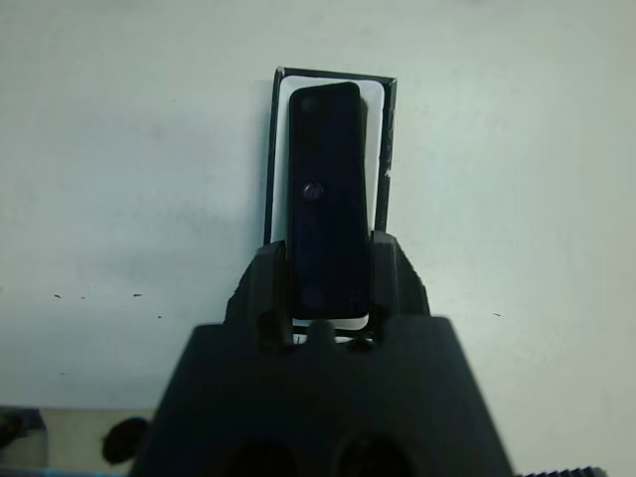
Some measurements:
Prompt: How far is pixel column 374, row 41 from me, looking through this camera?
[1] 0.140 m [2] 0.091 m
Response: 1

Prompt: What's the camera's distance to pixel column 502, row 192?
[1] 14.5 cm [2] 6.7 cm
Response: 1

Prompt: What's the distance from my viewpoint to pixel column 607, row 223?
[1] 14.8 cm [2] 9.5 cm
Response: 1

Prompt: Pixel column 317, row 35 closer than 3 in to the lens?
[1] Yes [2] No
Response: 2

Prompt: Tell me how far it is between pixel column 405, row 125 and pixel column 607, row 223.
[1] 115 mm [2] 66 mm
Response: 1

